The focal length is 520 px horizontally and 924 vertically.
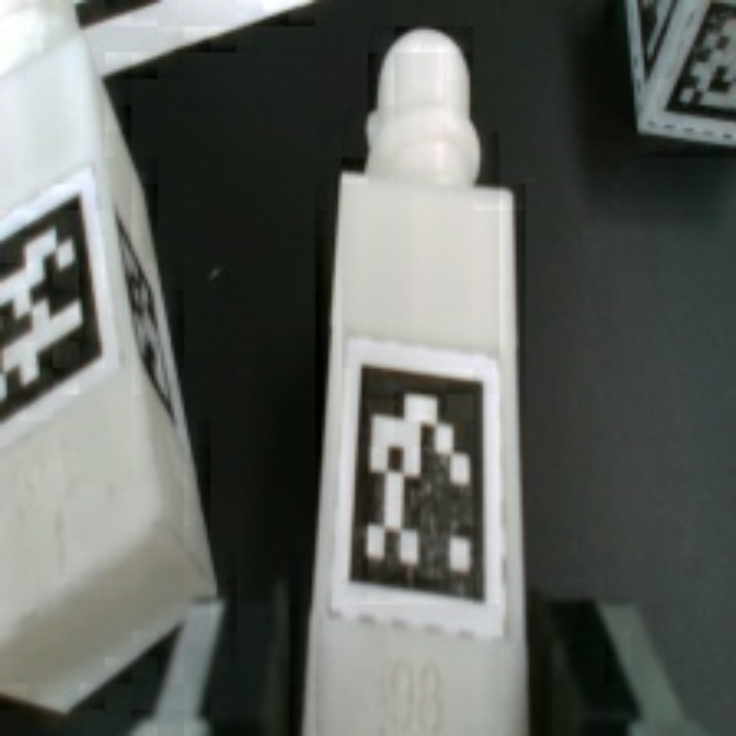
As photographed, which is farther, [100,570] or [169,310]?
[169,310]

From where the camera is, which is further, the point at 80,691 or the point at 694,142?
the point at 694,142

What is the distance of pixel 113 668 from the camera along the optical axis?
9.7 cm

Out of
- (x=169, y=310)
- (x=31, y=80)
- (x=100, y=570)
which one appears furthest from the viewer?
(x=169, y=310)

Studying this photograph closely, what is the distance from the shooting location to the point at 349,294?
0.288 feet

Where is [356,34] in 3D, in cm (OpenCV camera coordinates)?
(-0.5, -5.0, 14.1)

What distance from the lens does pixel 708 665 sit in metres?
0.102

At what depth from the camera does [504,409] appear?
8.3 centimetres

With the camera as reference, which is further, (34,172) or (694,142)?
(694,142)

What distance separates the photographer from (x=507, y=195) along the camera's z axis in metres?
0.093

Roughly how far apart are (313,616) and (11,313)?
59mm

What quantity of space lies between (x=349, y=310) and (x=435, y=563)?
0.027m

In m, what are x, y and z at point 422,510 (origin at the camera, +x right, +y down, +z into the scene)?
(0.007, 0.013, 0.079)

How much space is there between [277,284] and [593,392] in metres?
0.073

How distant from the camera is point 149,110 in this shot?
0.441 feet

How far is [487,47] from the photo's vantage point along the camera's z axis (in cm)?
14.0

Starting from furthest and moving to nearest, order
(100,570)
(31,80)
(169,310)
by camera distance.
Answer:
(169,310)
(31,80)
(100,570)

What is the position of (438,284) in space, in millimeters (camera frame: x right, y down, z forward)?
(11, -7, 88)

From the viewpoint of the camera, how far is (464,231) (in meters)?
0.091

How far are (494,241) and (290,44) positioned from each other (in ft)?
0.247

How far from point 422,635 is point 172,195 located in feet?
0.296

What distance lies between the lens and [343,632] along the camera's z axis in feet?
0.243

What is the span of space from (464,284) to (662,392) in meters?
0.057
